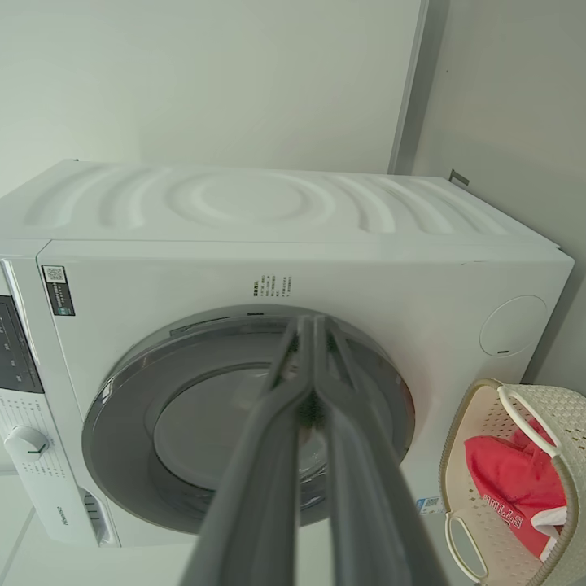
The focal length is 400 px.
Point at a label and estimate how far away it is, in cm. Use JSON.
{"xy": [58, 290], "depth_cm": 37.0}
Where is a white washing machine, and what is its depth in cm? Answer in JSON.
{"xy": [130, 277], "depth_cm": 37.1}
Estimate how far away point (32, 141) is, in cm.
82.5
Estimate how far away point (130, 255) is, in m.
0.367
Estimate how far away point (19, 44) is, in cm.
74.3
